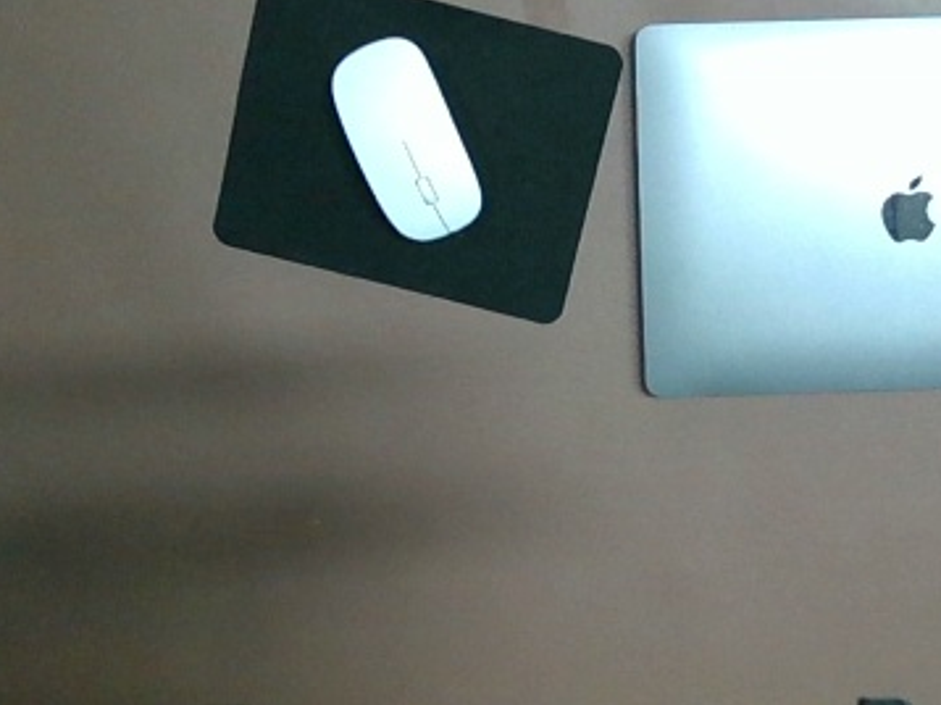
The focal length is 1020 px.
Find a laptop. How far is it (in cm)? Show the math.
Pixel: (895, 203)
Edge pixels: (903, 18), (913, 389)
Size in the image = sqrt((913 - 903)**2 + (389 - 18)**2) = 371 px
Physical size ~ 21.0 cm
Depth = focal length * physical size / size in the image = 1020 * 21.0 / 371 = 57.7 cm
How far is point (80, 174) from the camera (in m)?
0.580
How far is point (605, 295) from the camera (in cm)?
59.4
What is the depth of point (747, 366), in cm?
59.5
